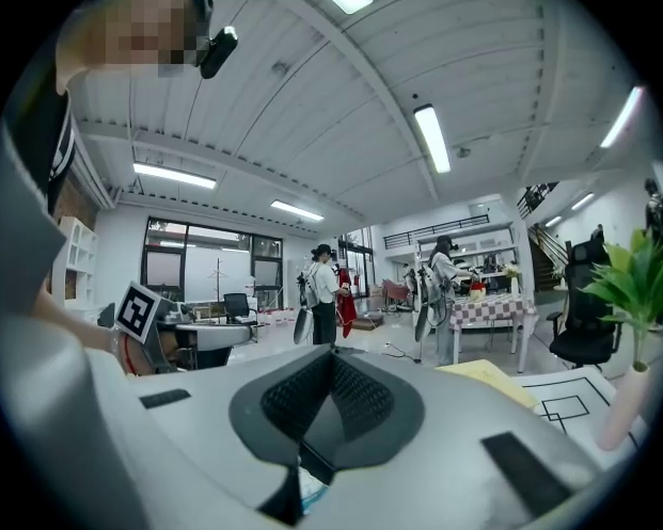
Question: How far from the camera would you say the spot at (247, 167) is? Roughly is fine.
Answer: 202cm

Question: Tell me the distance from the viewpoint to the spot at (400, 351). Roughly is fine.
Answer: 219cm

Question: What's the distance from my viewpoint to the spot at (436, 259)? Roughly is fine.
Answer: 163cm

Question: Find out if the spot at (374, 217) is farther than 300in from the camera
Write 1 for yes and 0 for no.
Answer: 0

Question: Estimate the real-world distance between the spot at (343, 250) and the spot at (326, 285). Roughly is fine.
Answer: 401cm

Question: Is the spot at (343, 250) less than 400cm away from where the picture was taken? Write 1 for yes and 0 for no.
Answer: 0

